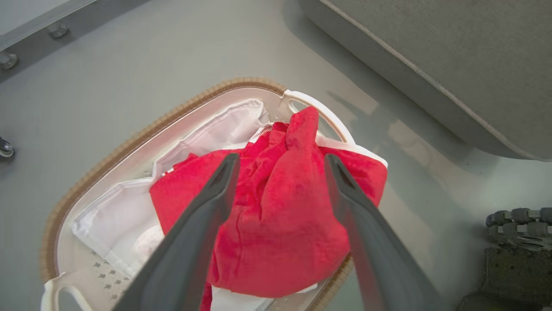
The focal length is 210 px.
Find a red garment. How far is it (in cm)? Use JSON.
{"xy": [280, 249], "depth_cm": 16.5}
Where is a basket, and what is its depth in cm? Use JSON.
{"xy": [77, 273], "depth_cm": 18.2}
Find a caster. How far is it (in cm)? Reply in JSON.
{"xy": [58, 29], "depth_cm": 39.8}
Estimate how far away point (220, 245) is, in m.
0.183
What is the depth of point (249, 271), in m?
0.170
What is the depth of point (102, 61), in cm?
39.5
